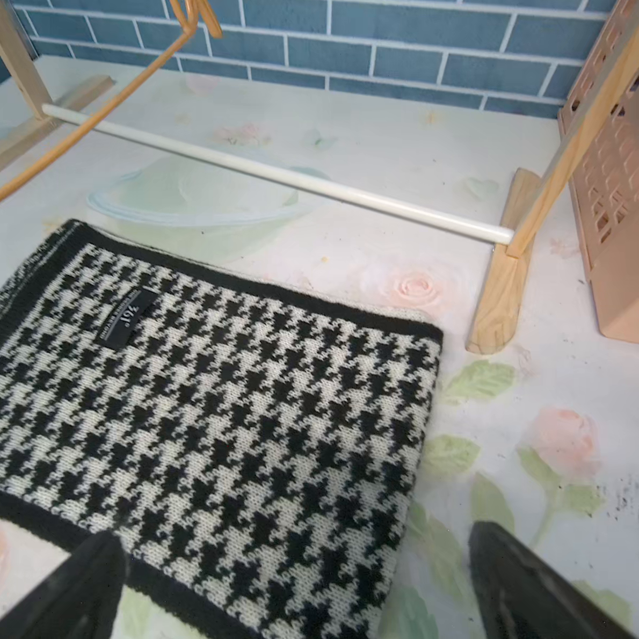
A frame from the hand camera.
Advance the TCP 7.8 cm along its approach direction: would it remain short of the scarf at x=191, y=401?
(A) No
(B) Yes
B
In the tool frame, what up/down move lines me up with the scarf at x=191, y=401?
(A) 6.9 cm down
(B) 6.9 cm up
A
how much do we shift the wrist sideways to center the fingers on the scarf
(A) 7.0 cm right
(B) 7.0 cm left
B
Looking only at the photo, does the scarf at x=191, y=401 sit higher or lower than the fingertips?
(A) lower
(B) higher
B
